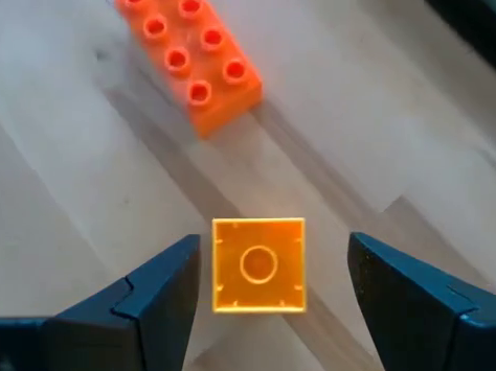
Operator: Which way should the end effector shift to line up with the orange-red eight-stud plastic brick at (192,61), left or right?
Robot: left
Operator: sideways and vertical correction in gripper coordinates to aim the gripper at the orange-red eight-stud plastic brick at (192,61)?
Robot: Left by 3.2 cm, then up by 5.6 cm
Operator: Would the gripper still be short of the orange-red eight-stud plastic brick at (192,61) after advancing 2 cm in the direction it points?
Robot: Yes
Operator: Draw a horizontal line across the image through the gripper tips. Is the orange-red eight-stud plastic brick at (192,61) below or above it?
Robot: Above
